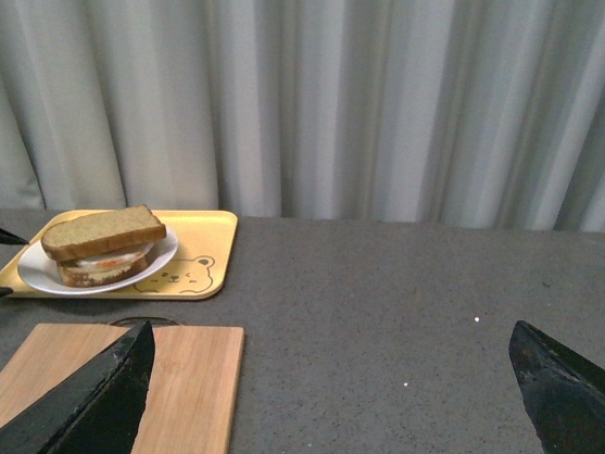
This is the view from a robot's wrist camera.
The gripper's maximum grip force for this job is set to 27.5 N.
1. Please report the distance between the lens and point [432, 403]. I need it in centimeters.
42
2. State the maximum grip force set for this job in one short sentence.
The maximum grip force is 27.5 N.
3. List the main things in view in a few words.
Sandwich, white plate, yellow tray, wooden board, table, grey curtain, black gripper fingers
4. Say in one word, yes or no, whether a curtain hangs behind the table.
Yes
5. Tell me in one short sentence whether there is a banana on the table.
No, there is no banana on the table.
